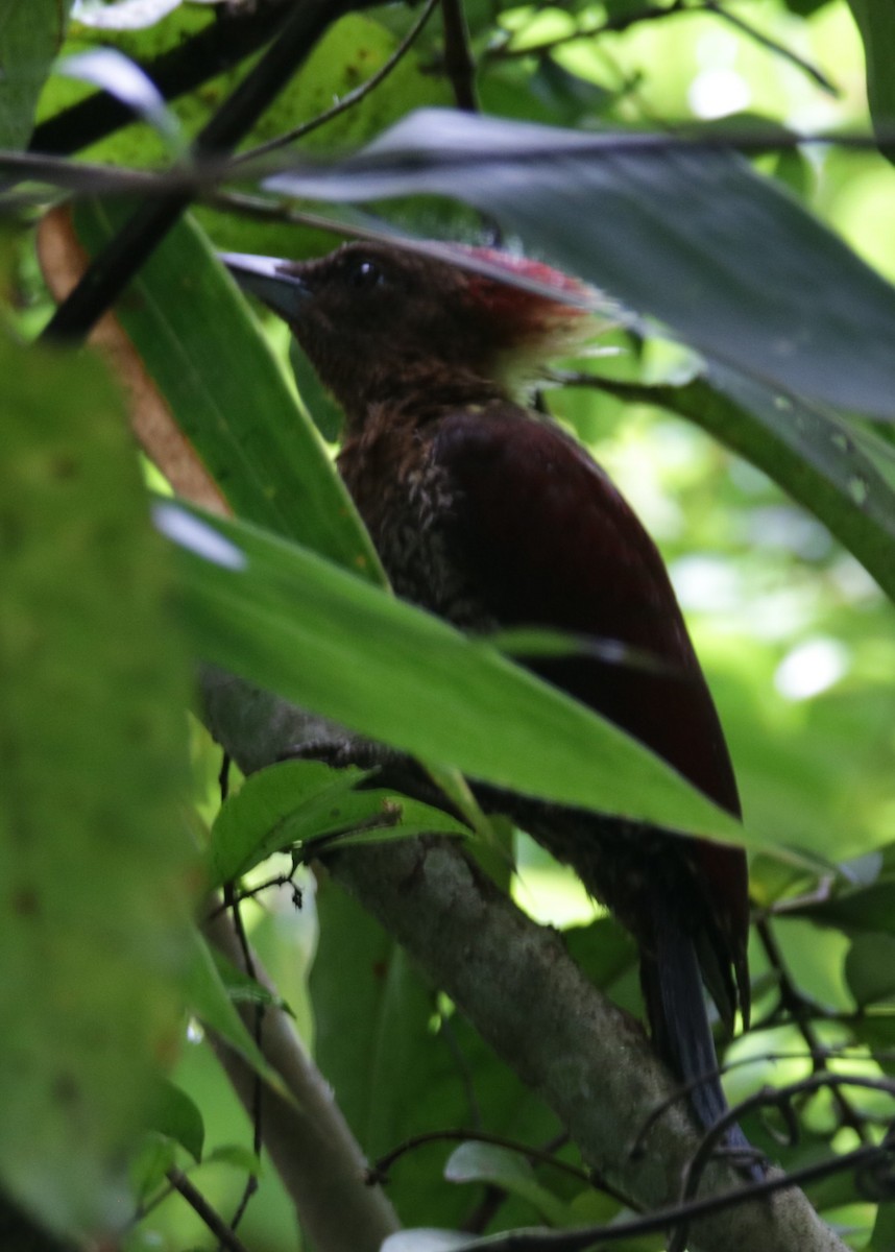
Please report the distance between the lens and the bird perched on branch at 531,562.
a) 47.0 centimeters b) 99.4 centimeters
a
